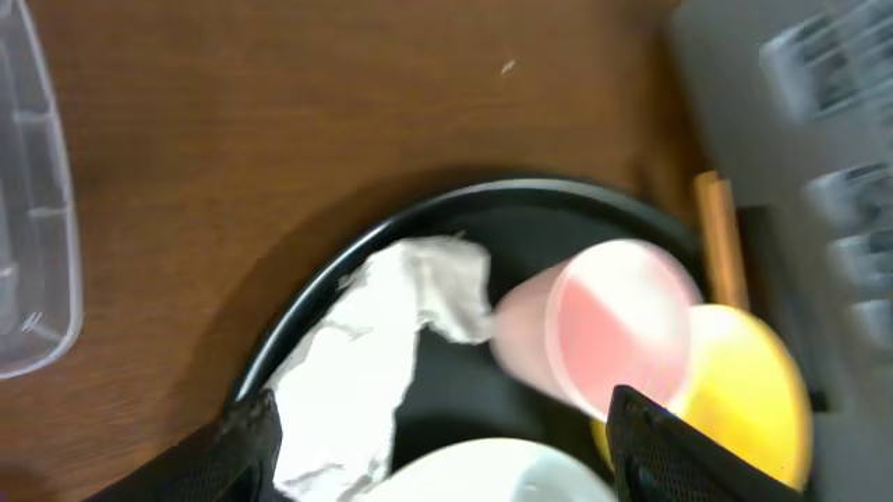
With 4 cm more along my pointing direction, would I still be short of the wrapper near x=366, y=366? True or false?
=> True.
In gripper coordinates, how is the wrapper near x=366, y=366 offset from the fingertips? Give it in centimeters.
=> It's 3.8 cm left, 7.3 cm down and 10.0 cm forward in the gripper's frame.
